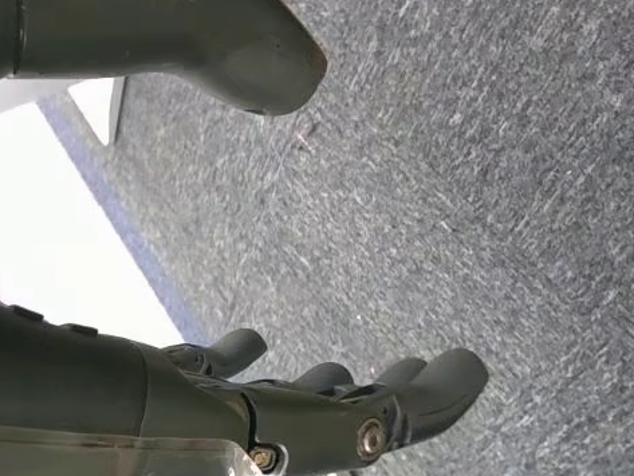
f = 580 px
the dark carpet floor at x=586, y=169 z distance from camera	0.573 m
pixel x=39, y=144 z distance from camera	1.704 m
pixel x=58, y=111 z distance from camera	1.541 m
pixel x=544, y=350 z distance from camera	0.655 m
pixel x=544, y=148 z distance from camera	0.598 m
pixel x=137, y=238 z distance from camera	1.372 m
